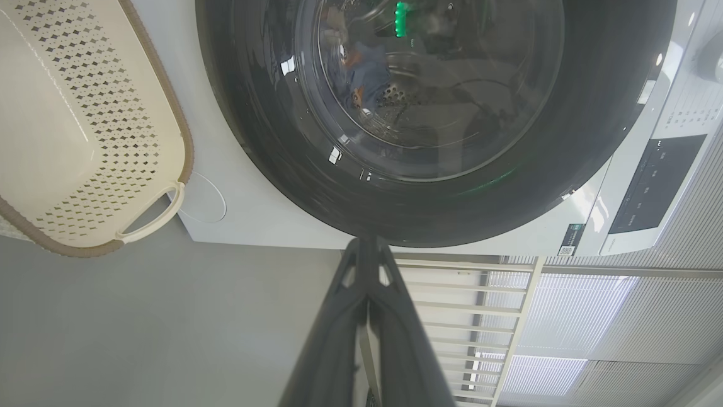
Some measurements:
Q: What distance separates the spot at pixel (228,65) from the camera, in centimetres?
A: About 34.1 cm
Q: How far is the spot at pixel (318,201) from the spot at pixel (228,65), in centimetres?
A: About 19.5 cm
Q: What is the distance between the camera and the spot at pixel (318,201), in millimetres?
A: About 420 mm
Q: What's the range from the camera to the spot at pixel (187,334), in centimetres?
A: About 60.7 cm
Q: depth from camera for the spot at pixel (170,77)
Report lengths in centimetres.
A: About 40.2 cm
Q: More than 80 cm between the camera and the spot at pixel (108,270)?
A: No
